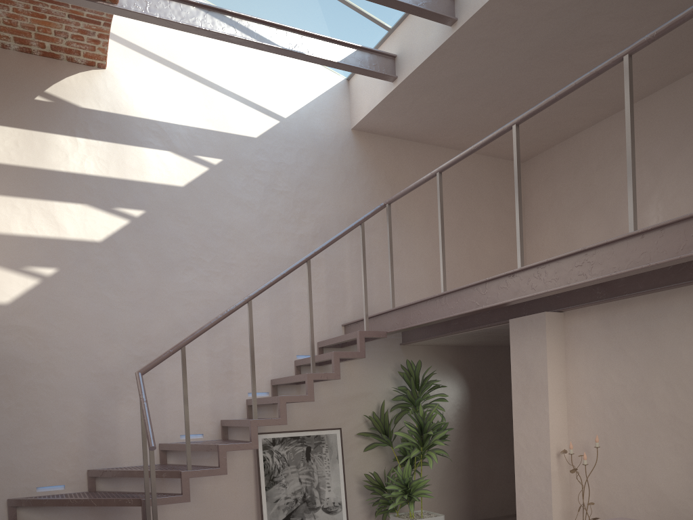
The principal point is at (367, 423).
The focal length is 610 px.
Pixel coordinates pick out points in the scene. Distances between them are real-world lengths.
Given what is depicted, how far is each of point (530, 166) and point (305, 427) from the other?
4.23m

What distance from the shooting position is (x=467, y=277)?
7.08 m

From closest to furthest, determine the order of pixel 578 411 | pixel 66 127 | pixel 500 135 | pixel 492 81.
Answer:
pixel 500 135 → pixel 578 411 → pixel 66 127 → pixel 492 81

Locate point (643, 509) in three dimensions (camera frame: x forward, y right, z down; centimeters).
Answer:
(410, 185, 57)

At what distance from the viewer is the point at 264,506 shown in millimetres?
5787

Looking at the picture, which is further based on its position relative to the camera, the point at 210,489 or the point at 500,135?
the point at 210,489

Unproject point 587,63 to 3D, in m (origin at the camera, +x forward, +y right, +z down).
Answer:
(5.31, 1.90, -3.12)

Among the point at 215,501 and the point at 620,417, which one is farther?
the point at 215,501

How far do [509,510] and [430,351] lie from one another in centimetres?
218

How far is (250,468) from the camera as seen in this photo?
5879 millimetres

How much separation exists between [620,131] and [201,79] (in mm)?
4148

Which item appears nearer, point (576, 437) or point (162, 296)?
point (576, 437)

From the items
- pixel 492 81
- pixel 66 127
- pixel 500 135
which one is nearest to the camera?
pixel 500 135

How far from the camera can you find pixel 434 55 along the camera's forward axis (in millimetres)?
5090

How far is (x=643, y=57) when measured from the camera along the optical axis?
5247 millimetres

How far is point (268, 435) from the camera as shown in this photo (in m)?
5.85

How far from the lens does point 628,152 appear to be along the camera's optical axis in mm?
3254

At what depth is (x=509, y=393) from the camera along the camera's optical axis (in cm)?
739

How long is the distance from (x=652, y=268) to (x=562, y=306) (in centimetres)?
144

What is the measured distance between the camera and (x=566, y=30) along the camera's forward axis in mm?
4822

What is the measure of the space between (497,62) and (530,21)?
0.57 m

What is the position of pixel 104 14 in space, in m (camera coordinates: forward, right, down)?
(4.68, -2.01, -3.12)

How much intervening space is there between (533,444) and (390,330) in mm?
1675
